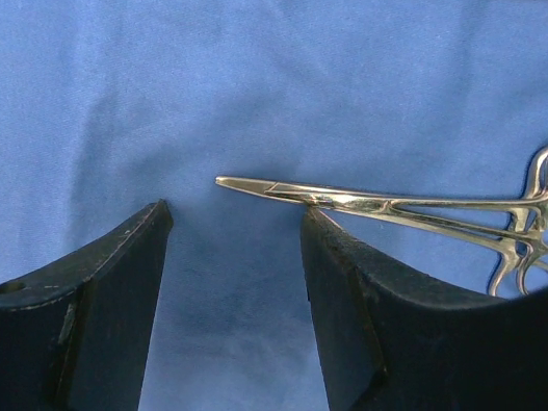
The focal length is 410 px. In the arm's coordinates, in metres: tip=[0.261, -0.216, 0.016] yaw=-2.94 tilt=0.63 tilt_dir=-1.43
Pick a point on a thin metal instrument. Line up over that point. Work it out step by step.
Thin metal instrument: at (520, 243)
Where the gripper would land: (231, 215)
Error right in the picture ~ 0.110 m
Error up in the picture ~ -0.012 m
Picture right, in the arm's axes = (cos(yaw), sin(yaw)) = (cos(-2.94), sin(-2.94)) = (-0.980, -0.200)
Picture up, in the arm's axes = (-sin(yaw), cos(yaw)) = (0.200, -0.980)
Move = error right * picture right + error up * picture up = 0.110 * (-0.980, -0.200) + (-0.012) * (0.200, -0.980) = (-0.110, -0.010) m
New position = tip + move = (0.261, -0.216) + (-0.110, -0.010) = (0.151, -0.226) m
Length of the move = sqrt((-0.110)**2 + (-0.010)**2) = 0.110 m
Lined up before moving (within 0.02 m)? 0.110 >= 0.02, so no
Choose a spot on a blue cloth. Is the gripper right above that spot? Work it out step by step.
Blue cloth: at (115, 59)
Where the gripper would land: (231, 215)
Error right in the picture ~ -0.038 m
Error up in the picture ~ 0.055 m
Picture right, in the arm's axes = (cos(yaw), sin(yaw)) = (cos(-2.94), sin(-2.94)) = (-0.980, -0.200)
Picture up, in the arm's axes = (-sin(yaw), cos(yaw)) = (0.200, -0.980)
Move = error right * picture right + error up * picture up = -0.038 * (-0.980, -0.200) + 0.055 * (0.200, -0.980) = (0.048, -0.046) m
New position = tip + move = (0.261, -0.216) + (0.048, -0.046) = (0.309, -0.262) m
Length of the move = sqrt(0.048**2 + (-0.046)**2) = 0.066 m
Lined up (within 0.02 m)? 0.066 >= 0.02, so no
